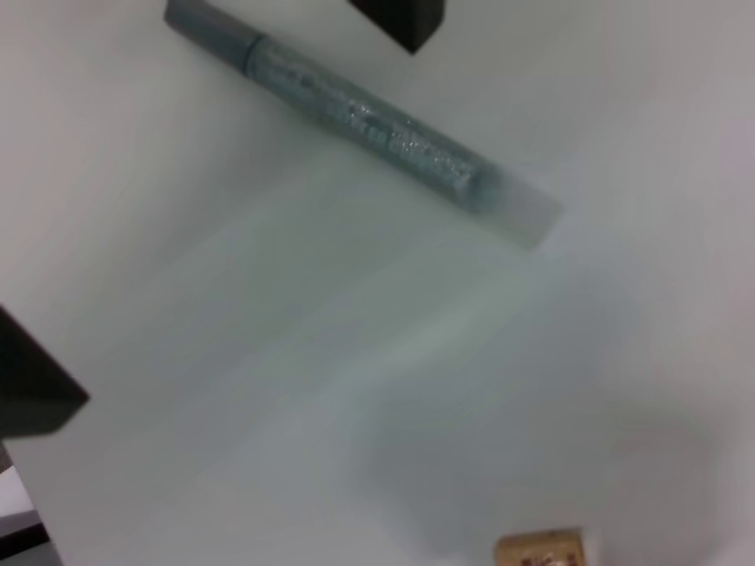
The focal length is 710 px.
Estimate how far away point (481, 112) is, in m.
0.200
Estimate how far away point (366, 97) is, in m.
0.199
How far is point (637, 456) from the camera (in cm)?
18.5
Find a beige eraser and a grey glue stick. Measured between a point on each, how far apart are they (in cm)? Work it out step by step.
Beige eraser: at (539, 548), depth ≈ 18.7 cm
Grey glue stick: at (354, 118), depth ≈ 19.7 cm
Offset in the image plane ≈ 12.5 cm
Depth offset = 19.7 - 18.7 = 1.0 cm
Straight-line distance = √(offset in the image plane² + depth offset²) = √(12.5² + 1.0²) = 12.5 cm
